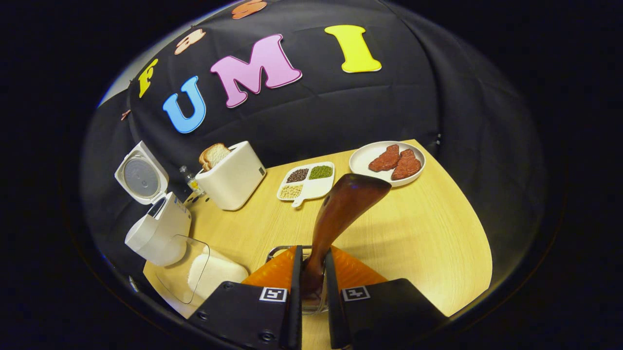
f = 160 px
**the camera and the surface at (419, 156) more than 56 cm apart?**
no

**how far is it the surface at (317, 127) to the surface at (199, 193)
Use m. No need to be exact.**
0.65 m

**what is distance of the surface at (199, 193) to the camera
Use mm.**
616 mm

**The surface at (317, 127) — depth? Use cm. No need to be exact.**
59 cm

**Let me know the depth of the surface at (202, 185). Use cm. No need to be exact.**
40 cm

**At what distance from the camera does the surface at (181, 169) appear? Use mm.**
543 mm

